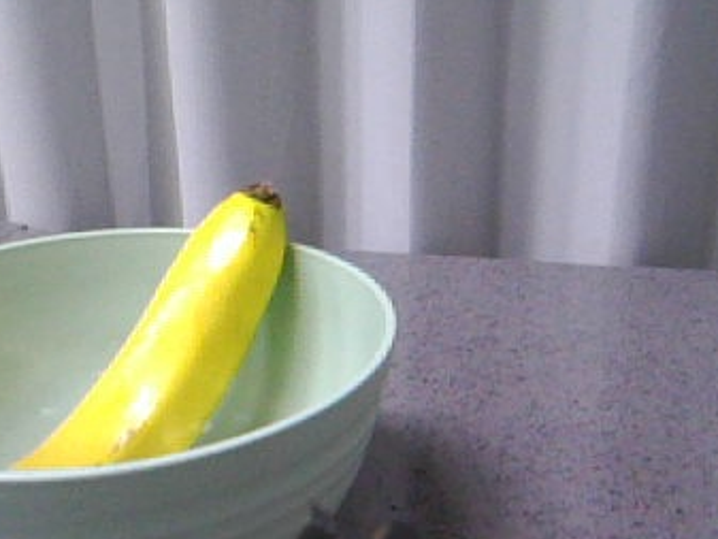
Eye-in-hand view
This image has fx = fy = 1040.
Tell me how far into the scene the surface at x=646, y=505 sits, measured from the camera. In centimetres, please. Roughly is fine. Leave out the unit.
41
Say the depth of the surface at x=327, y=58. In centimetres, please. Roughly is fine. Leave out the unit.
69
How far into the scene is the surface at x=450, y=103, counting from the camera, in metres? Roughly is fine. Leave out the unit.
0.67
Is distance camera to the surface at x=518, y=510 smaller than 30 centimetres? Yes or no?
No.
